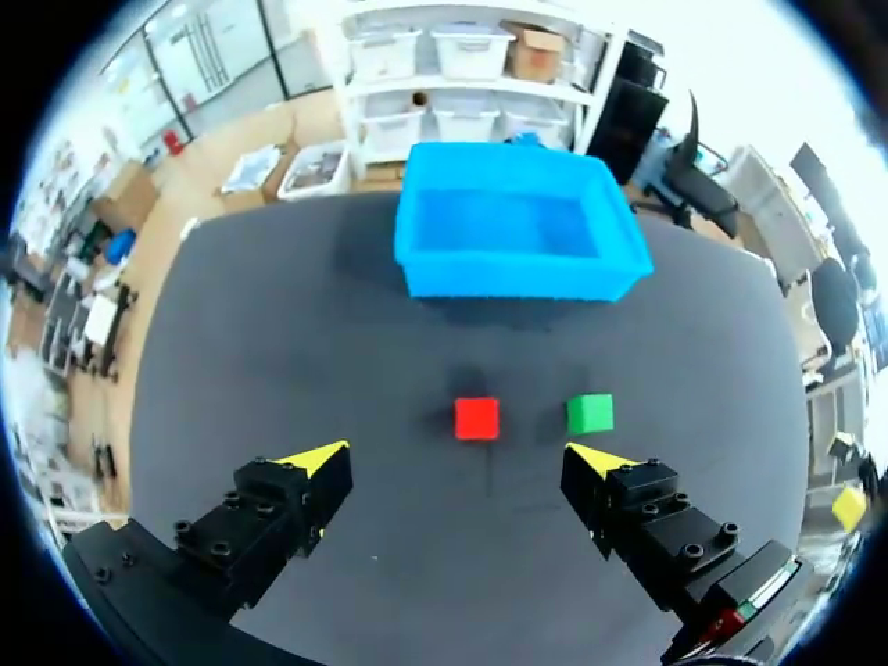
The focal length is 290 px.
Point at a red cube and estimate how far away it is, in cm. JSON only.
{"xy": [476, 412], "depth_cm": 21.4}
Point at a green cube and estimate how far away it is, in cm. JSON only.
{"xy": [590, 412], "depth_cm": 21.6}
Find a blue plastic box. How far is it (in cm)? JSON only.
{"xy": [497, 218], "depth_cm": 31.5}
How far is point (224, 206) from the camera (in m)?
1.035
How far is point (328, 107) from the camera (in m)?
1.142
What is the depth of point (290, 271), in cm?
28.3
